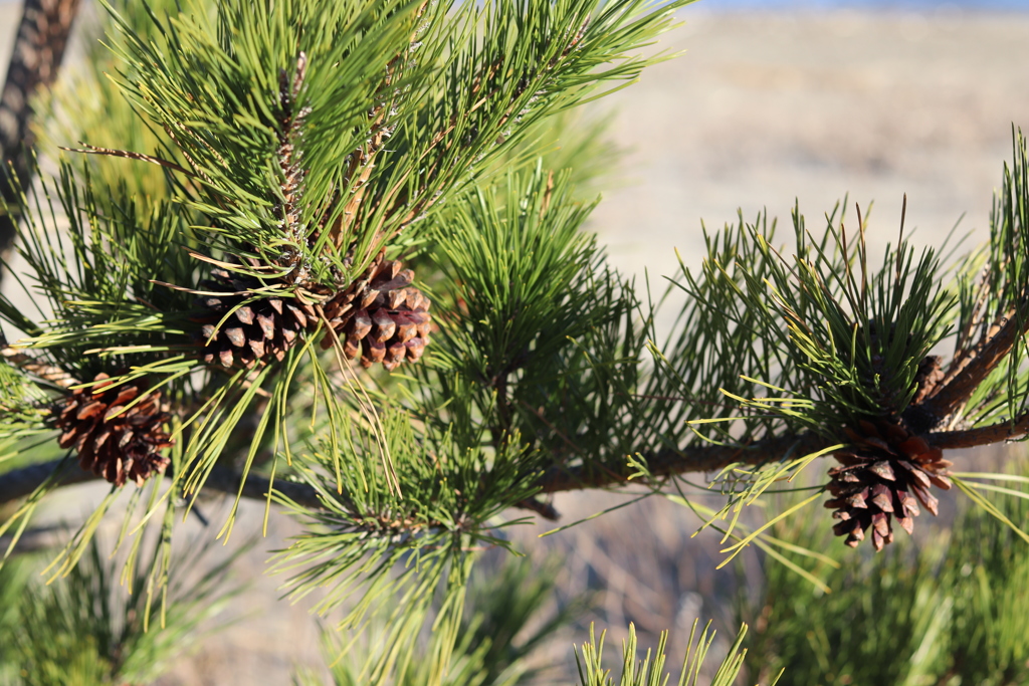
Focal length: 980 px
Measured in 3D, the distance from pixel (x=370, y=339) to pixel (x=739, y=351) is 19.2 centimeters.
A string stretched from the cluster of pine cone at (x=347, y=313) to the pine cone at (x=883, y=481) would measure 23.8 centimeters.
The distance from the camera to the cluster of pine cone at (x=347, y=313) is 41.9 centimeters.
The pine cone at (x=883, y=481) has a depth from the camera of 41.2 centimeters.
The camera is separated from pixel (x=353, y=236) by 40.0 centimeters.
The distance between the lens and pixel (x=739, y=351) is 49.3 centimeters.
